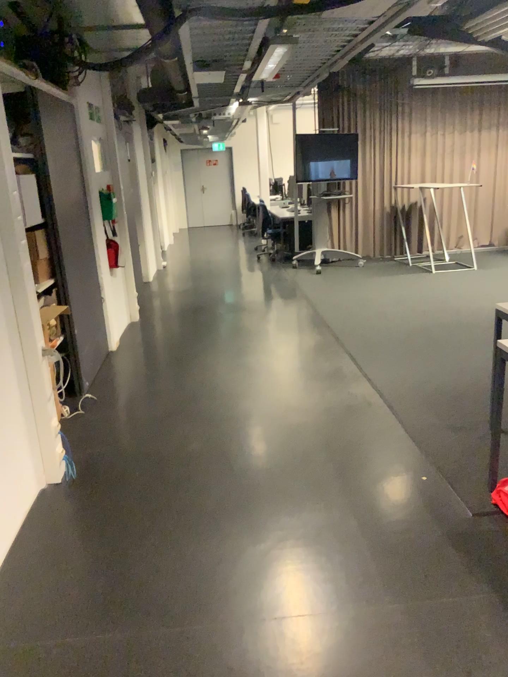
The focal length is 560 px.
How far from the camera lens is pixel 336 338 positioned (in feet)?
16.2

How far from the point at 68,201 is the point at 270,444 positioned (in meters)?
2.21

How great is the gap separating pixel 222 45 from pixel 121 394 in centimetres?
232

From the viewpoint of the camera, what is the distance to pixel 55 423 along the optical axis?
114 inches

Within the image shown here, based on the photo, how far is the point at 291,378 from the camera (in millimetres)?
4109

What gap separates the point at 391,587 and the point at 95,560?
1.17m

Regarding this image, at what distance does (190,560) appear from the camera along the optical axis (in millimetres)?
2268

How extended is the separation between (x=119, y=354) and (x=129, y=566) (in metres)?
2.72

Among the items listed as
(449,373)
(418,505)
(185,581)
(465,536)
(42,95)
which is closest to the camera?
(185,581)

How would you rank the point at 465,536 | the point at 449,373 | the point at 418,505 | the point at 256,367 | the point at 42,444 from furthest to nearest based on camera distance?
1. the point at 256,367
2. the point at 449,373
3. the point at 42,444
4. the point at 418,505
5. the point at 465,536

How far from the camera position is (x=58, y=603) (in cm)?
208

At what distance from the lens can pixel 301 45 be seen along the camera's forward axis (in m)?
3.24

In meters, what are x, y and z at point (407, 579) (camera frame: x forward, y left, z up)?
(2.09, -0.57, -0.92)

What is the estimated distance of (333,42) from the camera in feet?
10.7

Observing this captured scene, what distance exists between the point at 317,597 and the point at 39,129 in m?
3.16

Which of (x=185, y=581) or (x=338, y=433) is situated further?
(x=338, y=433)

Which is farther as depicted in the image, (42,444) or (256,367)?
(256,367)

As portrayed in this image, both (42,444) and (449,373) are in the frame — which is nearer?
(42,444)

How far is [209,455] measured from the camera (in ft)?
10.1

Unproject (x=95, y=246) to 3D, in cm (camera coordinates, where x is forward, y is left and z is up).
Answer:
(480, 134, 72)

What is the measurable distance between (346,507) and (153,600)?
0.94m

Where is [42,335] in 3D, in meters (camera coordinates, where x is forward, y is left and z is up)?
(3.05, 1.14, -0.03)

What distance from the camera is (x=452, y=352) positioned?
4.47 metres
